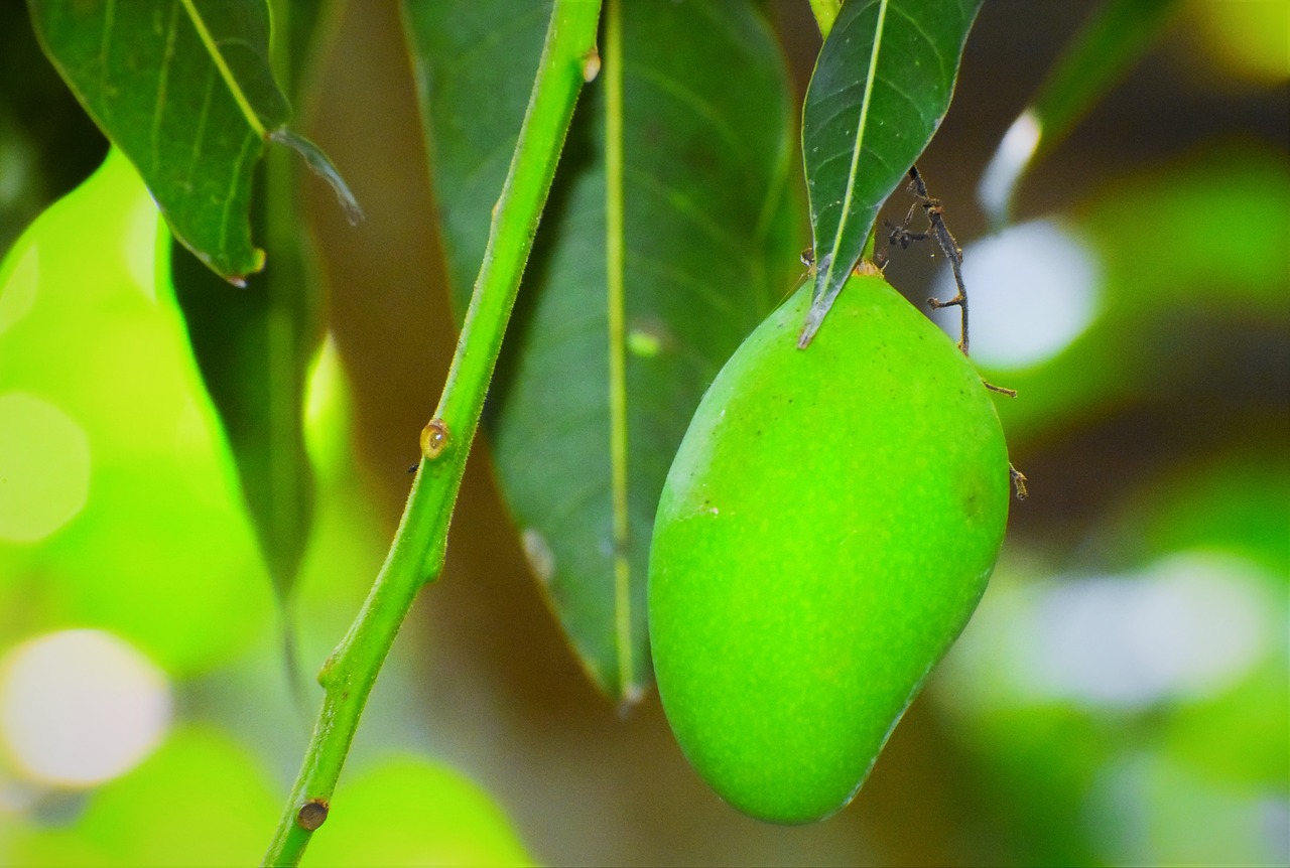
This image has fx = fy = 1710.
Operator: depth of the unripe mango at (819,547)
A rough figure will do. Spell it out.
Robot: Two hundred ninety-five millimetres
Operator: Determine whether the surface at (695,603) or the dark leaf at (263,372) is closer to the camera.
Robot: The surface at (695,603)
Operator: Estimate the camera's range to the surface at (798,654). A rough figure will do. Spell it out.
Robot: Two hundred ninety-seven millimetres
Operator: distance camera the surface at (94,1)
A rough figure will do. Spell it out.
Robot: Three hundred six millimetres
Operator: Estimate how far from the lens the surface at (748,92) is. A rough figure will do. Spell it out.
Robot: Three hundred seventy-eight millimetres
Operator: Next, the distance between the dark leaf at (263,372) and the unripe mango at (819,547). A rough figure will do. Spell it out.
Robot: One hundred fifty-one millimetres
Operator: Now find how far the surface at (748,92) is from the surface at (94,1). A rough figure will do. Spell it out.
Robot: One hundred forty-one millimetres
